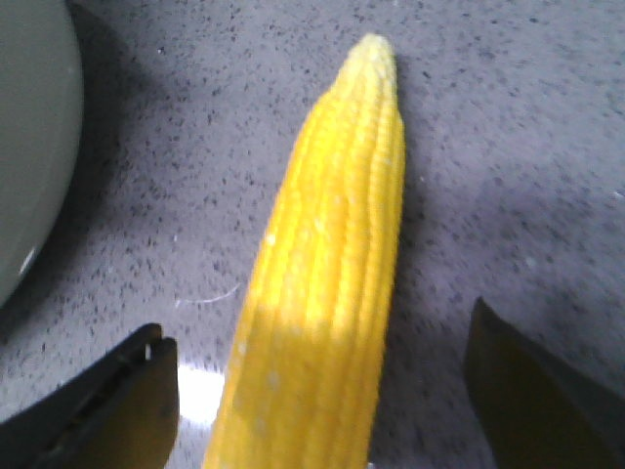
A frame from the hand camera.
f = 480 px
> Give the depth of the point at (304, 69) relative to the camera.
219 mm
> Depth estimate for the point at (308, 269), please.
151 mm
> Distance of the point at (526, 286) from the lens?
181 mm
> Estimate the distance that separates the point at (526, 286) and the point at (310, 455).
101 mm
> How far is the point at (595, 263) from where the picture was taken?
178 mm
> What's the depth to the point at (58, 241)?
222 mm
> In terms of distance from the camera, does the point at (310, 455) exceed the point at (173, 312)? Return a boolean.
false
